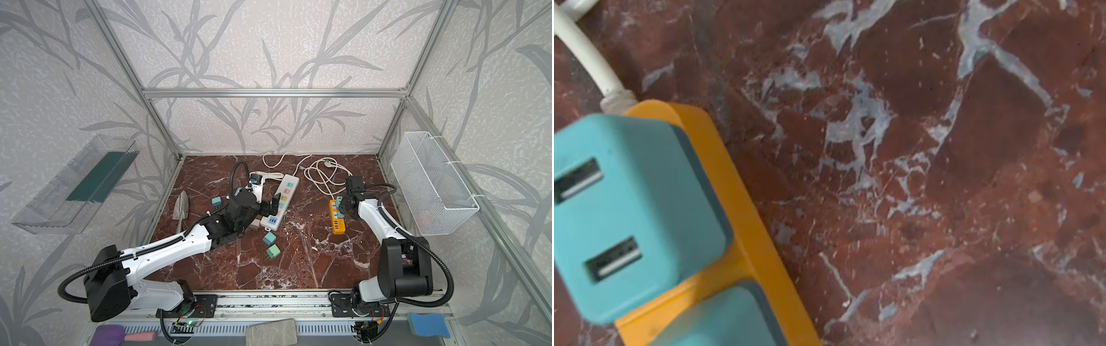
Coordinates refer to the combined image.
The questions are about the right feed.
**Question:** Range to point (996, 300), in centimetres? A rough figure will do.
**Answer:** 17 centimetres

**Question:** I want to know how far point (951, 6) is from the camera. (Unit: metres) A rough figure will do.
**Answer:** 0.17 metres

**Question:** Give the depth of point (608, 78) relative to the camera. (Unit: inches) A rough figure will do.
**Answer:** 7 inches

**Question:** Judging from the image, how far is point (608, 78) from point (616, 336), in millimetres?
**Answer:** 93 millimetres

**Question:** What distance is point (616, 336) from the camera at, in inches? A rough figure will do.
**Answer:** 7 inches

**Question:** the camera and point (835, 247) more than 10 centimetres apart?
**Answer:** yes

